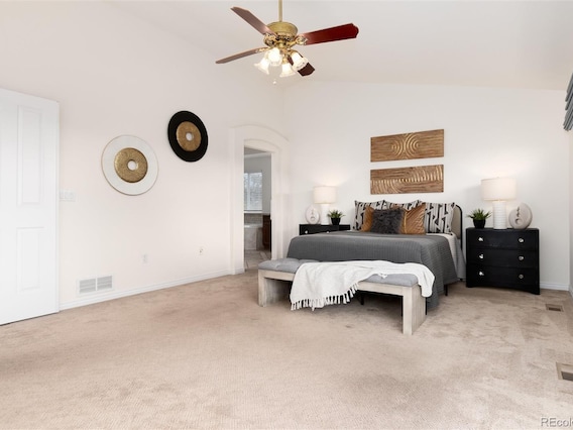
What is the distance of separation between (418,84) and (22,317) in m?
5.50

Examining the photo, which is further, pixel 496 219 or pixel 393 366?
pixel 496 219

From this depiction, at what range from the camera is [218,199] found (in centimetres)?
536

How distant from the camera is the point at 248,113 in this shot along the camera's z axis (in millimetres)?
5876

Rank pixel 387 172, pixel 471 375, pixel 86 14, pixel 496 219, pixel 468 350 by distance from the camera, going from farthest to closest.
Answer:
pixel 387 172, pixel 496 219, pixel 86 14, pixel 468 350, pixel 471 375

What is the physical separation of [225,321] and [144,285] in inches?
66.6

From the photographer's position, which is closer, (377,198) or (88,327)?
(88,327)

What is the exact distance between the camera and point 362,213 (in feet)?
18.0

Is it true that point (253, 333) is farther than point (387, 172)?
No

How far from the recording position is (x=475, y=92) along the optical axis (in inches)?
195

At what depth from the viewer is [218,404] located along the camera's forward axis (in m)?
1.79

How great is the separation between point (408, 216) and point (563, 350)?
96.5 inches

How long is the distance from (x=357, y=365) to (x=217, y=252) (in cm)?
345

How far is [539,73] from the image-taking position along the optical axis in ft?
12.7

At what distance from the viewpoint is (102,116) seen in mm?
3921

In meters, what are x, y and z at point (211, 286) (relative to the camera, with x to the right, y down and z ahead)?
(-0.95, 0.90, 4.64)

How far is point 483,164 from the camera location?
491 cm

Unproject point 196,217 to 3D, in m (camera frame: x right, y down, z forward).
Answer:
(-1.24, 0.03, 5.03)

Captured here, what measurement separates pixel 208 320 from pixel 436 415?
2.02 meters

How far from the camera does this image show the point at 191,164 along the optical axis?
495 centimetres

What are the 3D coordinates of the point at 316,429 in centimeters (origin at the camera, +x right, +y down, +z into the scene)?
(13, 93, 158)

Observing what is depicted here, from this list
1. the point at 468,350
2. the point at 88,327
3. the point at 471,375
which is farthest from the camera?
the point at 88,327

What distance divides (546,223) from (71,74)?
562 cm
